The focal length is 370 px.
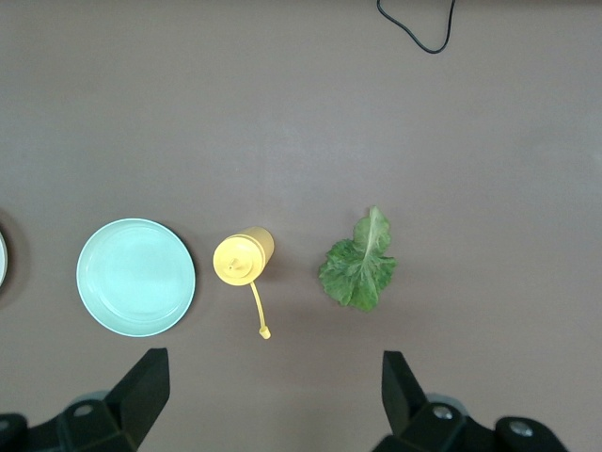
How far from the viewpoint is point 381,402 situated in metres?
0.627

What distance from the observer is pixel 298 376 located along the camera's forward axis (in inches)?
24.71

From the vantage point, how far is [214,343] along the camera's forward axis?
0.627 meters

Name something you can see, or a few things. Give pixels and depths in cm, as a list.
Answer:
- green plate (136, 275): 61.3 cm
- leaf (359, 266): 59.3 cm
- bottle (243, 257): 44.4 cm

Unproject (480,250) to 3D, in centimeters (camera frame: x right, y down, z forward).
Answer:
(29.7, 3.8, 60.8)

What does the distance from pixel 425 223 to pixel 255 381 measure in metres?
0.398

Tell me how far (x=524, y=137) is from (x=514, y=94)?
0.234ft

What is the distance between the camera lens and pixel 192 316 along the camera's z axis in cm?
62.5

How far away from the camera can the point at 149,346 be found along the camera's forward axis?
630 millimetres

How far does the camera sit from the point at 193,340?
628mm

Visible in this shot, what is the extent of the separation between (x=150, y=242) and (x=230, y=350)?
230 mm

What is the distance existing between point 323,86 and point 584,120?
43.2 cm

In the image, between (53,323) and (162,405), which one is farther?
(53,323)

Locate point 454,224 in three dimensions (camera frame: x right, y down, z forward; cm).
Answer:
(25.3, -0.5, 60.6)

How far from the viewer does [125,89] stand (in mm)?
603

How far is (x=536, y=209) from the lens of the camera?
1.973 ft
